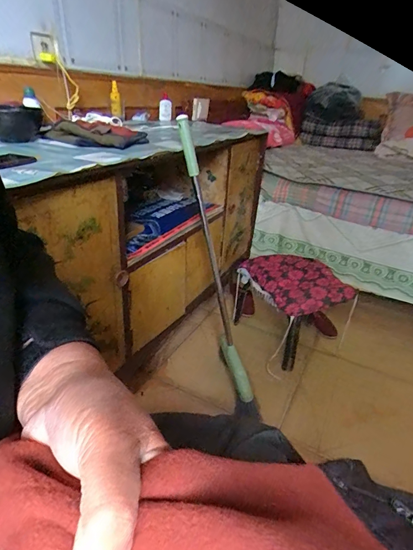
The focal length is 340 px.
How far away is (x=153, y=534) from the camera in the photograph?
0.147 meters

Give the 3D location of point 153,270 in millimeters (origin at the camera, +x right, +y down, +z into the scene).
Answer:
(-174, -15, 1103)

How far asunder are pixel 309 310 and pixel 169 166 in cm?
80.6

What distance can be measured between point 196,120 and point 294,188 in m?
0.666

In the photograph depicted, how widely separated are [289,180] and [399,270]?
624 millimetres

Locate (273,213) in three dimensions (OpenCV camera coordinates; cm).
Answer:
(33.5, -30.5, 168.9)

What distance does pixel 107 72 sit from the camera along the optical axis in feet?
4.210

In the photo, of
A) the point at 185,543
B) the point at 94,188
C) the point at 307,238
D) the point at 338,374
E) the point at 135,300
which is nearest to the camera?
the point at 185,543

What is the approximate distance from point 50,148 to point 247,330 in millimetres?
1072

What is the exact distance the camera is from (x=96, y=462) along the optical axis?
0.498ft

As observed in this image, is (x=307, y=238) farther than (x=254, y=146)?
Yes

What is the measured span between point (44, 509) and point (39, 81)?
126.6 cm

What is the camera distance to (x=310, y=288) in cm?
123.7

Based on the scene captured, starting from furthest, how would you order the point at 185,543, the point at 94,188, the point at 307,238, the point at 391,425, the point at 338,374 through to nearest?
the point at 307,238
the point at 338,374
the point at 391,425
the point at 94,188
the point at 185,543

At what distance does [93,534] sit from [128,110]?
1.596m

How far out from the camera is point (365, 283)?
5.061ft

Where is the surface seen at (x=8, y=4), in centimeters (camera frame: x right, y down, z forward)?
(-58.0, -79.3, 99.5)

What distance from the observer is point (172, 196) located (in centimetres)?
144.3

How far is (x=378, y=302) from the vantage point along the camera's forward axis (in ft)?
5.358

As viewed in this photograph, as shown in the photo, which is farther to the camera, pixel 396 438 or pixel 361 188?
pixel 361 188

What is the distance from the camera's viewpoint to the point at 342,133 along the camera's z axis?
7.092 ft

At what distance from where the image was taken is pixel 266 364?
4.380 feet
